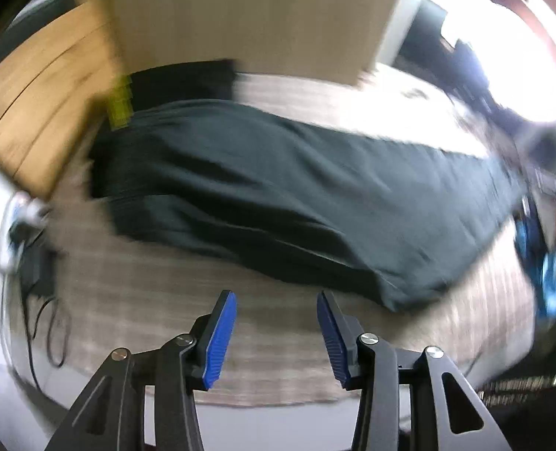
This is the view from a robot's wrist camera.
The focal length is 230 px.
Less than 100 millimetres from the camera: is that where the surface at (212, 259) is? No.
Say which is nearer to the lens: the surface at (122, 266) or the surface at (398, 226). The surface at (122, 266).
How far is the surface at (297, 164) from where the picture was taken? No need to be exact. About 278 millimetres.
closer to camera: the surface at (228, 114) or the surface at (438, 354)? The surface at (438, 354).
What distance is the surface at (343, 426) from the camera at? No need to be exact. About 187 millimetres.
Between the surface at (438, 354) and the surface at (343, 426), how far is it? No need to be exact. About 235 millimetres.
